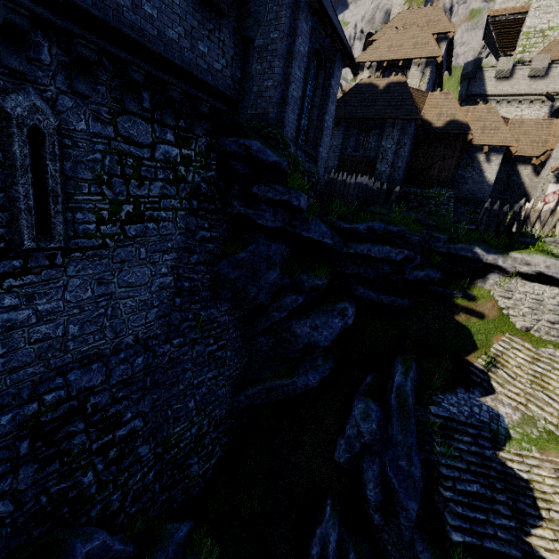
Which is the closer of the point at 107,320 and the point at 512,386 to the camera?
the point at 107,320

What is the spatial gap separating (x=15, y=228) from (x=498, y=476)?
15627 millimetres

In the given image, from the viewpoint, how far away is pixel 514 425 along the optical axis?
11.3 meters

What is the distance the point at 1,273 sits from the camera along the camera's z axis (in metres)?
5.18

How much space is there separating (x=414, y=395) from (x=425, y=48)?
2612cm

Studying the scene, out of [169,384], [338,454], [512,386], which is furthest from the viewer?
[512,386]

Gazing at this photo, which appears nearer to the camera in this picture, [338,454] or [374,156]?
[338,454]

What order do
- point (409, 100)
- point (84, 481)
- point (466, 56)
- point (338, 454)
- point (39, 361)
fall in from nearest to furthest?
point (39, 361), point (84, 481), point (338, 454), point (409, 100), point (466, 56)

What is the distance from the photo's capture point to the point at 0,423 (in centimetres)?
551

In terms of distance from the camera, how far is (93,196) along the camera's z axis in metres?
6.19

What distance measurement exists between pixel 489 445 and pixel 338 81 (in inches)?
674

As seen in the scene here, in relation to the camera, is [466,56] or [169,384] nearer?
[169,384]

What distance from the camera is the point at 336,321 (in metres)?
12.3

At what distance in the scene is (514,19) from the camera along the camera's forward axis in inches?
1418

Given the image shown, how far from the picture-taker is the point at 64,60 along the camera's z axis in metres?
5.17

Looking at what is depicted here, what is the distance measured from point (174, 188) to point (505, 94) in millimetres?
40606

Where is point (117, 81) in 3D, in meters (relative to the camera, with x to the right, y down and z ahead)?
(-3.41, -4.18, 6.01)

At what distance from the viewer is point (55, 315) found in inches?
242

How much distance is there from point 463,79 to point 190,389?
43.3 metres

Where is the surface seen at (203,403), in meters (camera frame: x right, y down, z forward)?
(-2.85, 4.65, 10.62)

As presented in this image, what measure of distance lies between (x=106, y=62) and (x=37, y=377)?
266 inches

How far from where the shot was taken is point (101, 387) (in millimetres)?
7153

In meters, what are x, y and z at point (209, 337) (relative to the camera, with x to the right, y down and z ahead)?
(-2.56, 2.13, 10.39)
